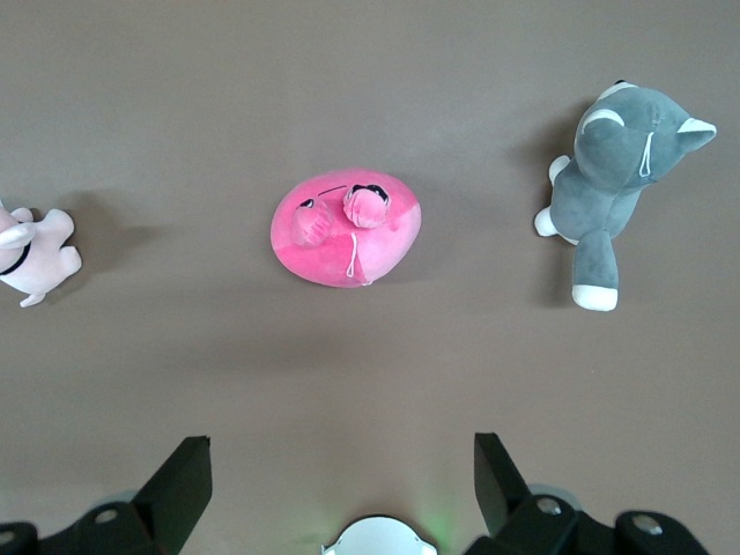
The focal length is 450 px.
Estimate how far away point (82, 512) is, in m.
0.733
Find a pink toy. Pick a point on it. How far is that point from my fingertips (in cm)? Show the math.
Where the fingertips would meet: at (343, 442), depth ≈ 16.4 cm
Pink toy: at (348, 224), depth ≈ 48.4 cm
Forward = object depth - fingertip depth = 48.4 - 16.4 = 32.0 cm
Right of the fingertips ≈ -1.5 cm
Down from the fingertips ≈ -11.8 cm
Total distance = √(forward² + right² + down²) = √(32.0² + (-1.5)² + (-11.8)²) = 34.1 cm
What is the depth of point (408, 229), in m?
0.540
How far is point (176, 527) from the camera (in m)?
0.124
